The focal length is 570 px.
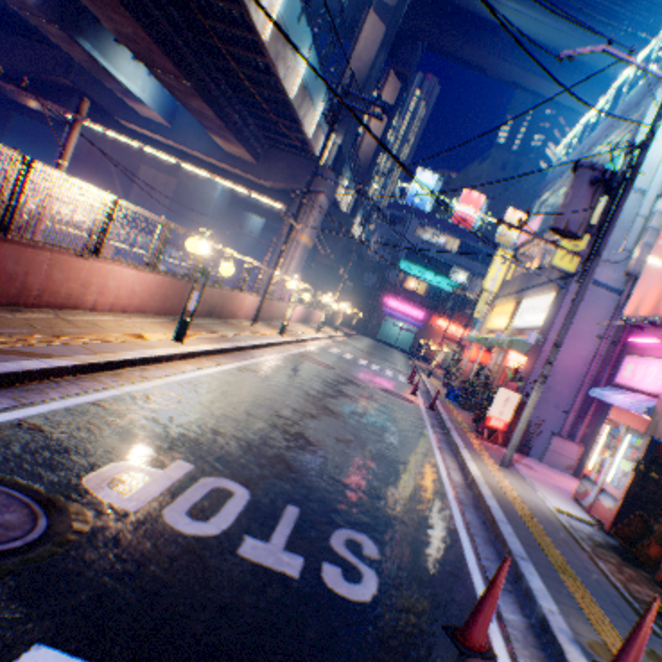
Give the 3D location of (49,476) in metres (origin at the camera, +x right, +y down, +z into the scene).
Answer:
(-2.34, 1.25, 5.10)

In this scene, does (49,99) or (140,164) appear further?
(140,164)

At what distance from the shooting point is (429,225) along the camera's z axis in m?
67.2

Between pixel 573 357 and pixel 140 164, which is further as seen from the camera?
pixel 140 164

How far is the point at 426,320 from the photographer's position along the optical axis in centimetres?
6752

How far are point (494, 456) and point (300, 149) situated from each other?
25.7 m

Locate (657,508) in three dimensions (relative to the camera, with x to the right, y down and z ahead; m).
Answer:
(6.33, 3.44, 10.15)

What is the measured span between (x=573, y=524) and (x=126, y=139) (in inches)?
1463

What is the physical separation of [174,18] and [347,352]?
55.1ft

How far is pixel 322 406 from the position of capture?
13064 mm

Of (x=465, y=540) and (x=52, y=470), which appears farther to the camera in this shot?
(x=465, y=540)

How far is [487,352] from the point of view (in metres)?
26.9

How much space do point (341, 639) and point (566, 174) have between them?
85.3ft

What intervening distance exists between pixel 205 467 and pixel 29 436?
1738mm

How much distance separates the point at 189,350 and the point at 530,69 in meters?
42.8

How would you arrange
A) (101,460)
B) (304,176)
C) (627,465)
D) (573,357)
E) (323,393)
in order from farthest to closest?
(304,176)
(573,357)
(323,393)
(627,465)
(101,460)

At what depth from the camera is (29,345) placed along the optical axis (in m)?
8.09

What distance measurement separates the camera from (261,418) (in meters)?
9.79

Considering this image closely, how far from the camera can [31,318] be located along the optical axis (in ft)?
31.7

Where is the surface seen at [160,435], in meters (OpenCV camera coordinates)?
(-2.01, 1.29, 7.15)

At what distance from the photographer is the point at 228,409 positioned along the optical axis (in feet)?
31.4

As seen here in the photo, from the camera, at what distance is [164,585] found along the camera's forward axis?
405 centimetres

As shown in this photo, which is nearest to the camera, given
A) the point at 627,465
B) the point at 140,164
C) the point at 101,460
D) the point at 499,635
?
the point at 499,635
